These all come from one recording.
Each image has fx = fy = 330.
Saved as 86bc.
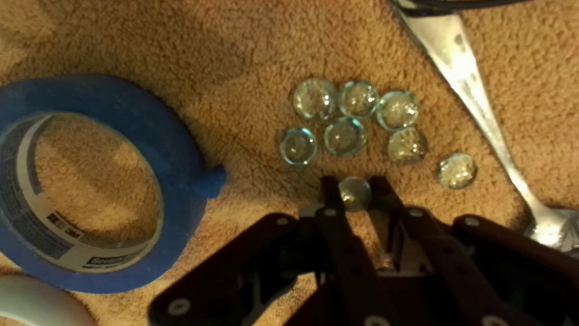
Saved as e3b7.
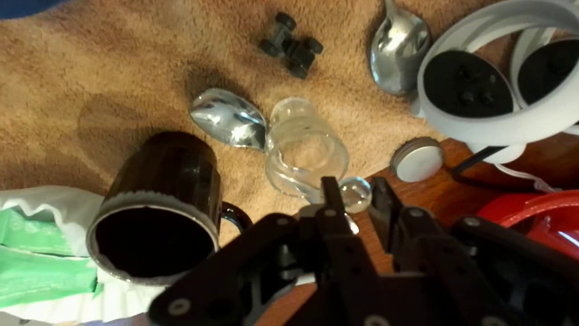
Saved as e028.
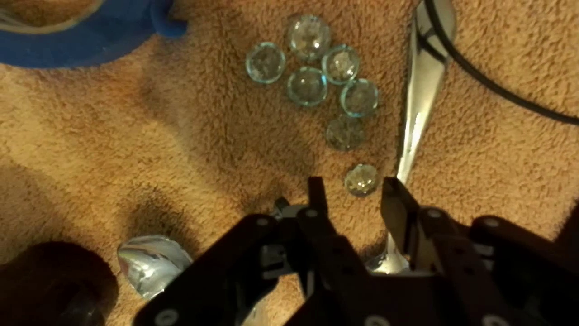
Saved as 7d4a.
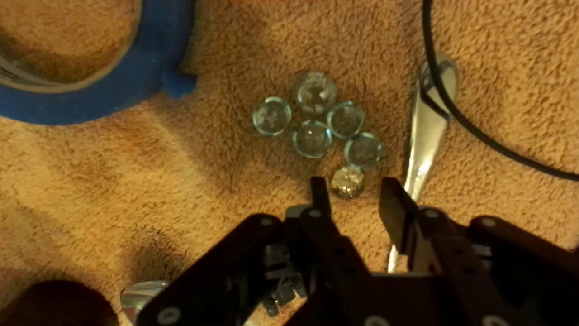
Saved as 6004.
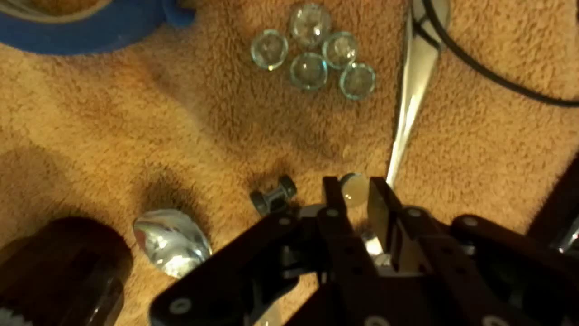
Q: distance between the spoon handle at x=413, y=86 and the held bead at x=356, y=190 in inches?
2.6 inches
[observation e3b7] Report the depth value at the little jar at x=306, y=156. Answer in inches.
9.4 inches
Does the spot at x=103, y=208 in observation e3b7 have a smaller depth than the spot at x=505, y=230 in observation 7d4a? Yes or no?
no
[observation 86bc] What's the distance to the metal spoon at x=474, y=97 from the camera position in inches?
5.9 inches
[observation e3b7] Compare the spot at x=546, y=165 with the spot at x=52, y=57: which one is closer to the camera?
the spot at x=52, y=57
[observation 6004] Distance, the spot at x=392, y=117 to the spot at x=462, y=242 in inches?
3.4 inches
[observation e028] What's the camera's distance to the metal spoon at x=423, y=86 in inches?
6.5 inches
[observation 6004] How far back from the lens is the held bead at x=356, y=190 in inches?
7.7 inches
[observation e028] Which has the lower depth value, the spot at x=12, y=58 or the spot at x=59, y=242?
the spot at x=12, y=58
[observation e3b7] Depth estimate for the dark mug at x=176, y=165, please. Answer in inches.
8.2 inches
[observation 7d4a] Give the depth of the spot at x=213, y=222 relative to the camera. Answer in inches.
6.9 inches
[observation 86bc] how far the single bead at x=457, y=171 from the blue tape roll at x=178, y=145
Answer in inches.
5.2 inches
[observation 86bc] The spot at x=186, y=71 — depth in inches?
6.0 inches
